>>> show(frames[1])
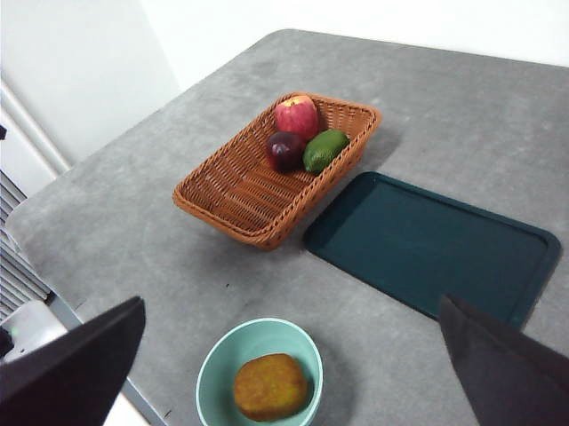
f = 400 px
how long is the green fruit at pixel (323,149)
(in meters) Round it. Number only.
0.08
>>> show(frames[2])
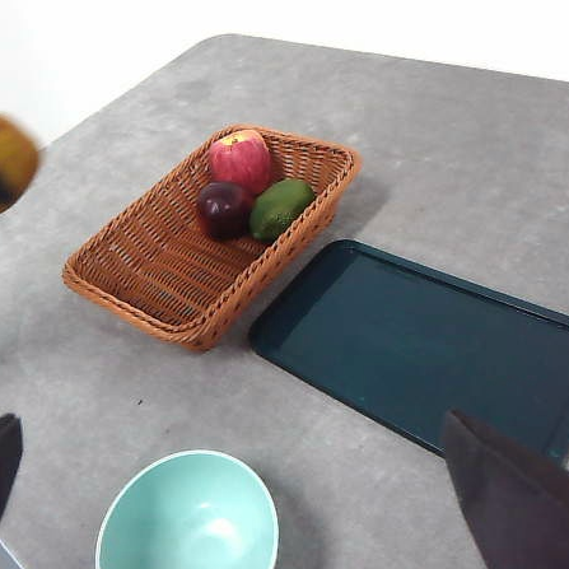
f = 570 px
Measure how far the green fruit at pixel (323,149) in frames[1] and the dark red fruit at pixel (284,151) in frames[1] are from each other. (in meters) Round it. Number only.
0.06
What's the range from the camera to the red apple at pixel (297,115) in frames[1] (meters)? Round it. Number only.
0.61
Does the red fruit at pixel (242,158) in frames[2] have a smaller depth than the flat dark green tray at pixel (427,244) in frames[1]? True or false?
false
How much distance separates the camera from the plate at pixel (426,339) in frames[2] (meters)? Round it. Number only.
0.49
